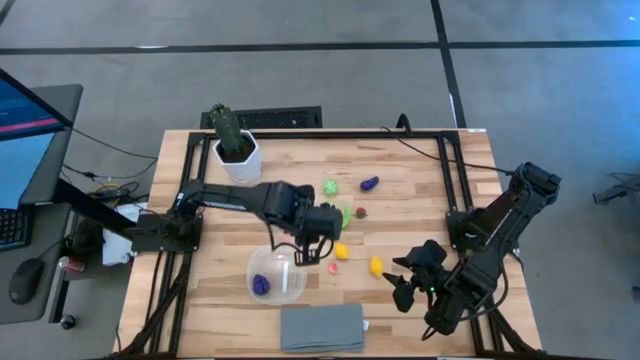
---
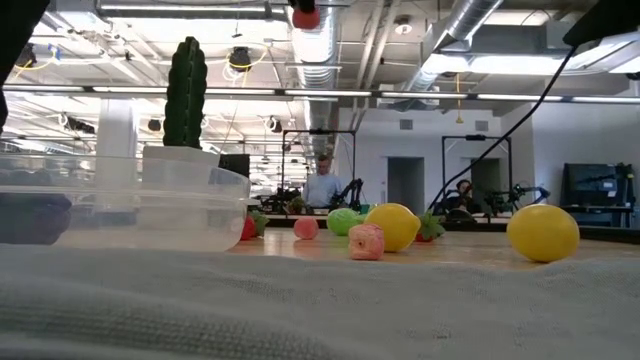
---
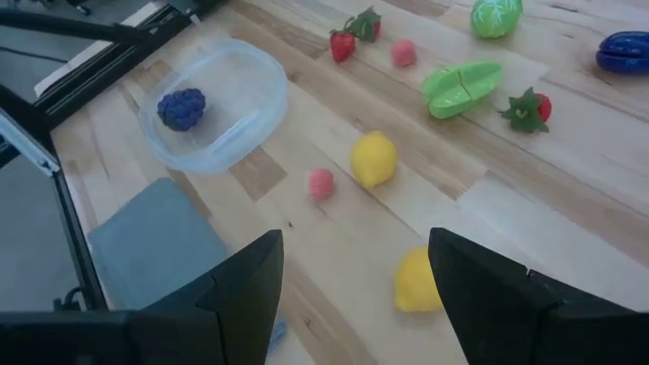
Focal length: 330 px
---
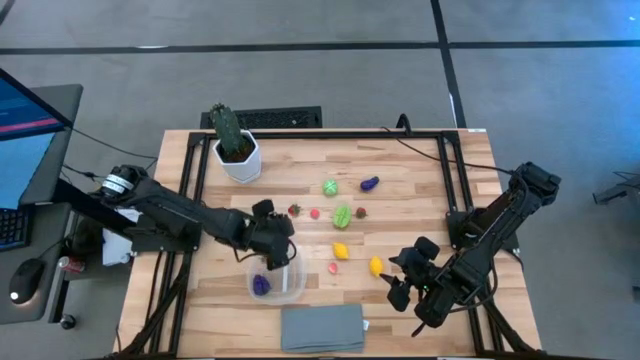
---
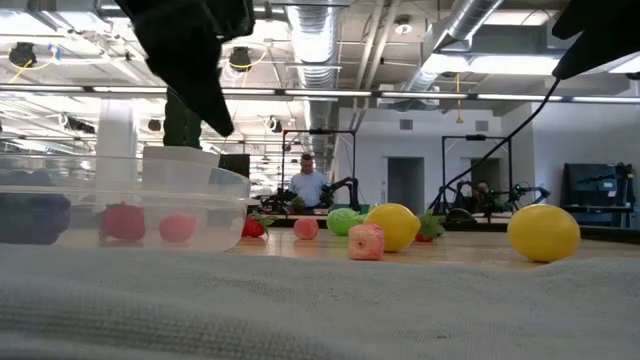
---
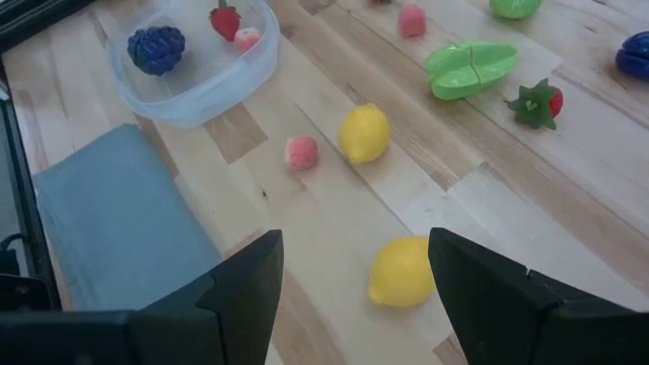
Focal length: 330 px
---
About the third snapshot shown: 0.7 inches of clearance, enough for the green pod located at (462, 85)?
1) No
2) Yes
1
